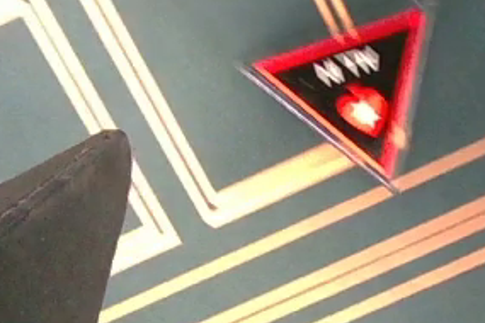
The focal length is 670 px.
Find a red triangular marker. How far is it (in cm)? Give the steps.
Position in the image: (351, 84)
Opposite edges: (315, 128), (415, 5)
Size in the image = √((415 - 315)² + (128 - 5)²) = 159 px
Actual size ≈ 5.5 cm
Depth = focal length · actual size / size in the image = 670 · 5.5 / 159 = 23.2 cm
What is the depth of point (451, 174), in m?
0.24
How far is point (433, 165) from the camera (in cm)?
24.2
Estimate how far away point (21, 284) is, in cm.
9.6
